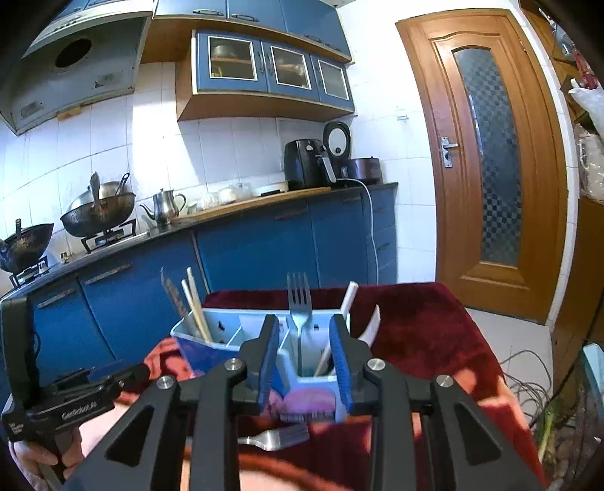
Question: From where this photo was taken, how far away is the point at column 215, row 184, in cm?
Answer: 111.5

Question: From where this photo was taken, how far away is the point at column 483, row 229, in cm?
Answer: 100.5

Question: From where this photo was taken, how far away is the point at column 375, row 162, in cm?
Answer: 126.1

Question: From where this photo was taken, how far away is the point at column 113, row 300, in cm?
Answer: 47.2

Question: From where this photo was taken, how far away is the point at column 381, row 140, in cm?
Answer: 129.8

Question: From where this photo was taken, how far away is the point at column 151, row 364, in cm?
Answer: 33.2

